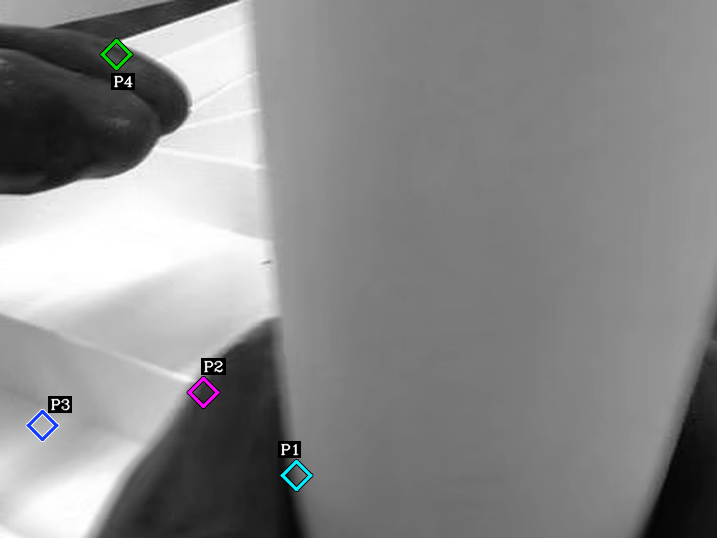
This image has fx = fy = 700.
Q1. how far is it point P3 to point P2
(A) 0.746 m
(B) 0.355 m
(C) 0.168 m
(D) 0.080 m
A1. (C) 0.168 m

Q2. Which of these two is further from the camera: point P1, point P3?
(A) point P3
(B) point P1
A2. (A) point P3

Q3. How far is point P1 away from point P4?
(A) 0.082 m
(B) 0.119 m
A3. (B) 0.119 m

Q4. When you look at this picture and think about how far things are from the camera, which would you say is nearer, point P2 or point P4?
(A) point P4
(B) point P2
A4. (B) point P2

